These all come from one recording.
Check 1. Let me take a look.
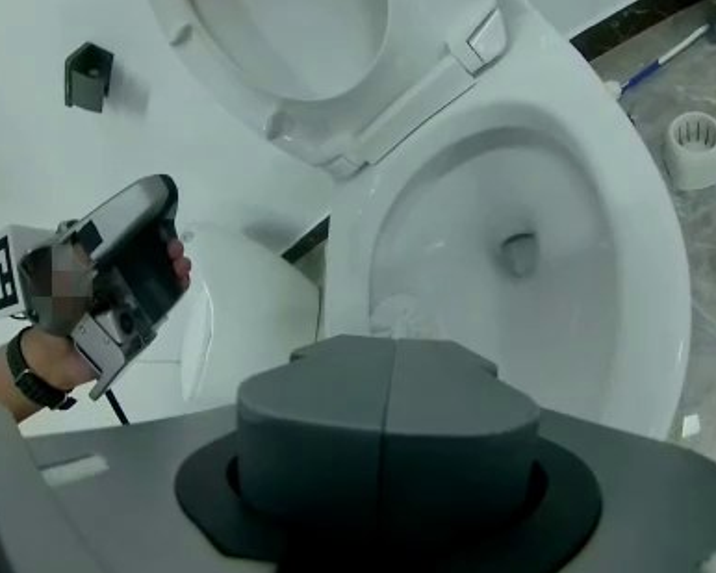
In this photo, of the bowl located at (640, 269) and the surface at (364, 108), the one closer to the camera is the bowl located at (640, 269).
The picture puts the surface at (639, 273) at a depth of 10.9 cm.
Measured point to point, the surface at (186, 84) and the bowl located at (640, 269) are 101.0 cm apart.
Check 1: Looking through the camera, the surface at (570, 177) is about 25.3 cm away.
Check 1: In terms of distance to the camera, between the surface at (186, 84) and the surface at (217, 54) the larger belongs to the surface at (186, 84).
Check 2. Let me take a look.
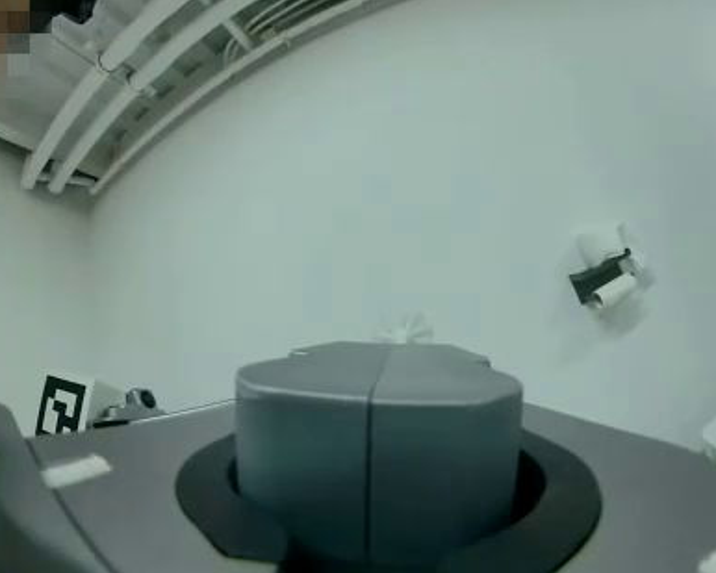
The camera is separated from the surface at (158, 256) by 117.3 cm.
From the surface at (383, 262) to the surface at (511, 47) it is 93.9 cm.
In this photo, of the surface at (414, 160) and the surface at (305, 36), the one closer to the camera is the surface at (414, 160).
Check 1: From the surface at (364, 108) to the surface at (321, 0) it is 15.3 cm.
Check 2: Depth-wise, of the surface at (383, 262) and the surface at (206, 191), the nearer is the surface at (383, 262).
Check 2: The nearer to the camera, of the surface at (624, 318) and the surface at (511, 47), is the surface at (624, 318).
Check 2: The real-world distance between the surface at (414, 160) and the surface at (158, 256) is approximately 119.6 cm.
